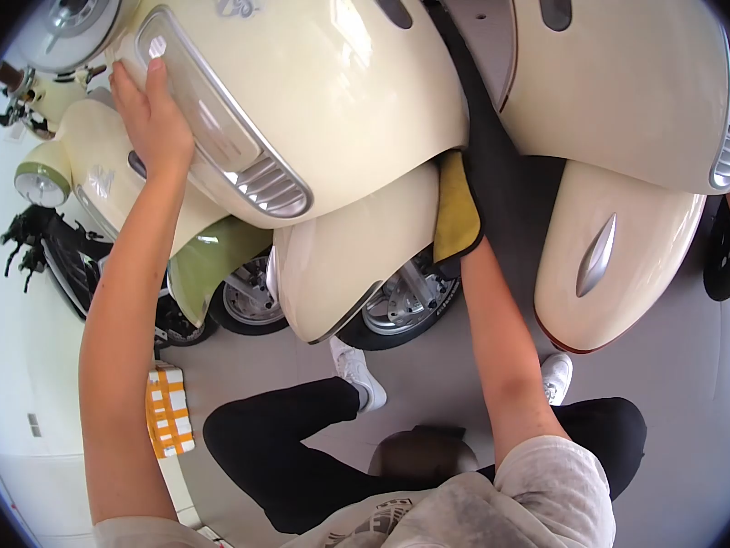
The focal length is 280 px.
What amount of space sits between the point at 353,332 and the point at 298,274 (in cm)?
19.4

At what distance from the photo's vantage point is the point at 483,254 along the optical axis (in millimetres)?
369

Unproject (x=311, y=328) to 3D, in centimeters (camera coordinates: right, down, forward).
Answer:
(-9.6, 9.8, 49.2)

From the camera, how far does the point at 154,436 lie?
115.5 centimetres

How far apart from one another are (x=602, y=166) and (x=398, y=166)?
0.269 meters

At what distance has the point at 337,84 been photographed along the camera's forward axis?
10.85 inches

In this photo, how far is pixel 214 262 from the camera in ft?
2.153

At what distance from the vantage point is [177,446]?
4.086 ft

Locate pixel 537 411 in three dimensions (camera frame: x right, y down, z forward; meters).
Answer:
(0.197, 0.157, 0.249)

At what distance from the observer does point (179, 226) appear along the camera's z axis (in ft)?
1.720

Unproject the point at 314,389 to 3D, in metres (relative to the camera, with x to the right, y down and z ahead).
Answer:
(-0.138, 0.310, 0.708)

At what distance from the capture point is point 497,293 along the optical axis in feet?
1.167

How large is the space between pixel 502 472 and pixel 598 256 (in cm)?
25.8

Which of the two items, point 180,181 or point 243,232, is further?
point 243,232

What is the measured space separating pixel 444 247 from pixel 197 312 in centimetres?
70.9

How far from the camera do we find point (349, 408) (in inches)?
27.89

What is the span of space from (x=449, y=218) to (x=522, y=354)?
21.7cm

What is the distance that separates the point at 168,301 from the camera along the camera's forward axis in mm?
947

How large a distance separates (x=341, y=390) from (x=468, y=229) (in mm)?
563

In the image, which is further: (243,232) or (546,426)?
(243,232)
